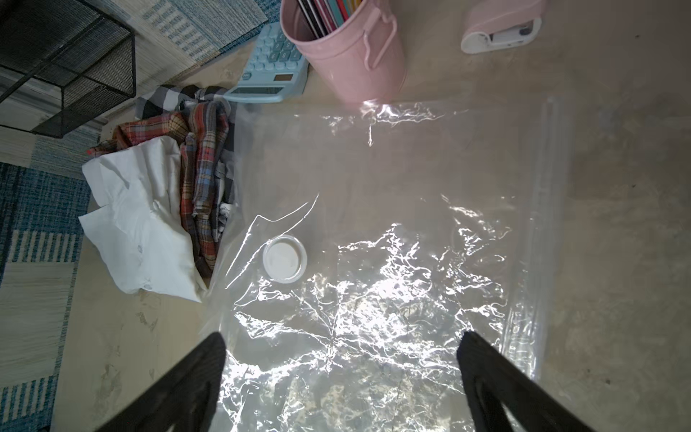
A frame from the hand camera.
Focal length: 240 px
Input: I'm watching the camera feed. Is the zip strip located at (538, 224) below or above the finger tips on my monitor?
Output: above
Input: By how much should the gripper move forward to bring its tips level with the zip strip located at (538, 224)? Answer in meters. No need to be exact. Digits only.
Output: 0.12
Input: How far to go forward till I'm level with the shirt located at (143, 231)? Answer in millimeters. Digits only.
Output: 236
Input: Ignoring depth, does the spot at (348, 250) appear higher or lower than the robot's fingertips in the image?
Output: higher
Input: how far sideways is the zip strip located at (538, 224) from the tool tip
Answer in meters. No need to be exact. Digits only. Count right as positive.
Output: +0.17
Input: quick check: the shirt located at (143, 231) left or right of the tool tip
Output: left
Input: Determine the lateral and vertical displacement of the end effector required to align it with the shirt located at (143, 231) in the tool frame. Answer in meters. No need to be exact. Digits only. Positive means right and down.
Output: -0.29, +0.09
